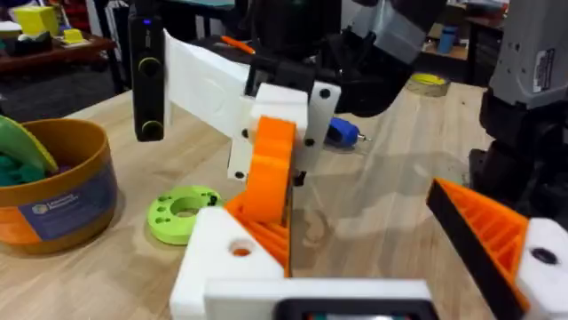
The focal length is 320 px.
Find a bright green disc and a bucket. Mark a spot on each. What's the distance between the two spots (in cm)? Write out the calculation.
Bright green disc: at (182, 213), depth ≈ 39.7 cm
Bucket: at (53, 190), depth ≈ 29.8 cm
Difference across the image ≈ 9.6 cm
Depth difference = 39.7 - 29.8 = 9.9 cm
Total distance = sqrt(difference across the image^2 + depth difference^2) = sqrt(9.6^2 + 9.9^2) = 13.8 cm
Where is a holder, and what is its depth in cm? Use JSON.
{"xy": [172, 228], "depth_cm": 35.3}
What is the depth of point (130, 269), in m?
0.330
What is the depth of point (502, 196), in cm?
43.1
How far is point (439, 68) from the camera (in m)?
2.337
